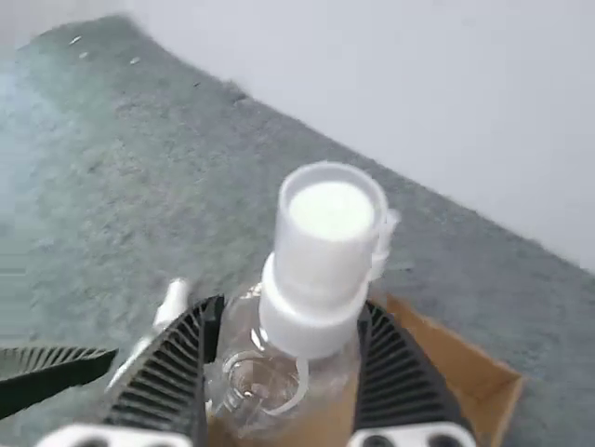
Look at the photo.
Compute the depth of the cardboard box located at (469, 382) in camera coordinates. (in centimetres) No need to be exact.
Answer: 37
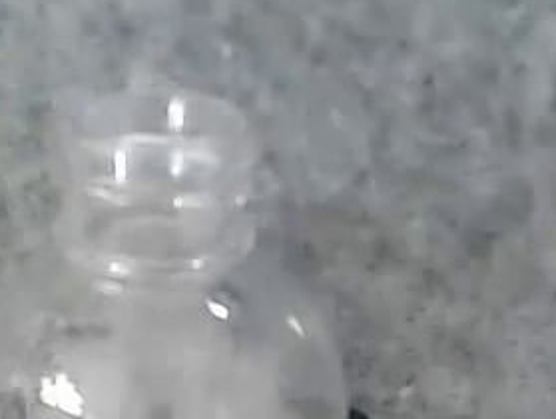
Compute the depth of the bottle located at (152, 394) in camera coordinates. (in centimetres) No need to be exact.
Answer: 12
